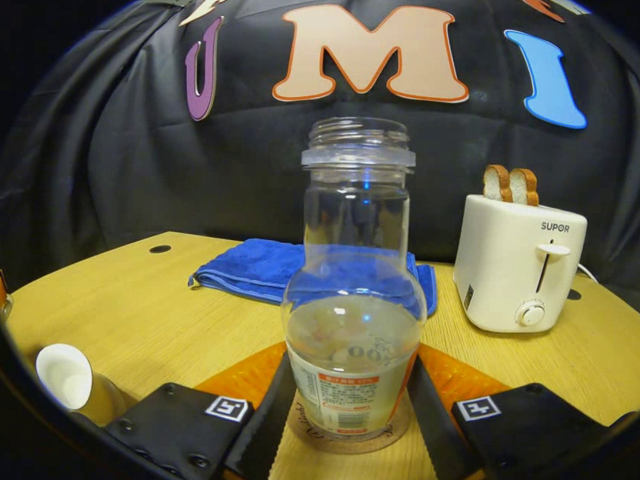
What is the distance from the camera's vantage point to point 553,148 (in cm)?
27.5

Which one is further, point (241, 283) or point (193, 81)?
point (193, 81)

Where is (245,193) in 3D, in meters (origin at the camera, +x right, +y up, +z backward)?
(-0.169, 0.116, -0.523)

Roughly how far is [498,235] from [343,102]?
0.37 meters

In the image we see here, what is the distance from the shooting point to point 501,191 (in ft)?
0.77

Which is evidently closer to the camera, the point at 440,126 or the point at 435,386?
the point at 435,386

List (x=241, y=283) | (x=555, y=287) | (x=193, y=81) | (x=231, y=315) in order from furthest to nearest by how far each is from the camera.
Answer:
1. (x=193, y=81)
2. (x=241, y=283)
3. (x=231, y=315)
4. (x=555, y=287)

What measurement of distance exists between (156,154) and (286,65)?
438mm

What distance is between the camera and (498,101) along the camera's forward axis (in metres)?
0.29

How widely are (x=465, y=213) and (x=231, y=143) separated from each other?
49.7 cm

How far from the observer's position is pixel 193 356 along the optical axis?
199mm

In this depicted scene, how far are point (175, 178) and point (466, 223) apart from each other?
0.67 m

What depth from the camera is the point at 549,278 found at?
162 mm

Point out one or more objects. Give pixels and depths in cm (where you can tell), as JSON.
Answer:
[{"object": "coaster", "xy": [305, 436]}, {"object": "white toaster", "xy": [522, 269], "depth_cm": 17.8}, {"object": "teacup", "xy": [64, 376]}]

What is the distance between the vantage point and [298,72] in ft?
1.25

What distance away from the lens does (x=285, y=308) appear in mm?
100

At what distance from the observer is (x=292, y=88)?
0.40m

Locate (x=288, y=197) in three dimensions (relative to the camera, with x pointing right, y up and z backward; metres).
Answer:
(-0.067, 0.099, -0.497)
